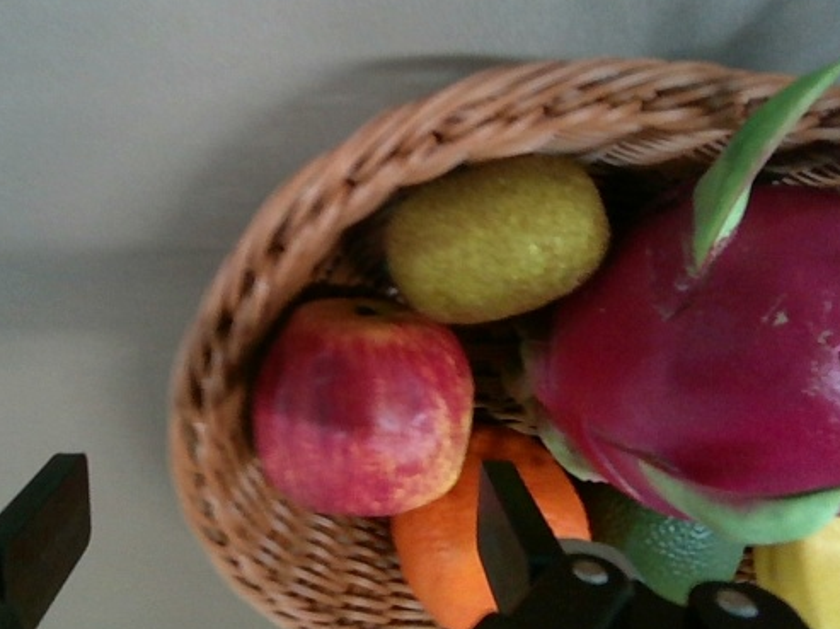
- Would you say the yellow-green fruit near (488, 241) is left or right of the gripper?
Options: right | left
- right
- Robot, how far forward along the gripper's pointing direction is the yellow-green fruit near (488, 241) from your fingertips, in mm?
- 23 millimeters
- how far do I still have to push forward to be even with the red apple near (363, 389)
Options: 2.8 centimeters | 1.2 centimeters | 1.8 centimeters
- 2.8 centimeters
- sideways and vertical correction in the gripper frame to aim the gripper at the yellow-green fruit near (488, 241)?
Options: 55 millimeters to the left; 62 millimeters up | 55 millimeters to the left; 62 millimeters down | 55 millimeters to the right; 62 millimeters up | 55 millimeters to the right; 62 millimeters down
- 55 millimeters to the right; 62 millimeters up
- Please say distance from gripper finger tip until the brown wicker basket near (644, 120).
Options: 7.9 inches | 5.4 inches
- 5.4 inches
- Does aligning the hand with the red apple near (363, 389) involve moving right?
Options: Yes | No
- Yes
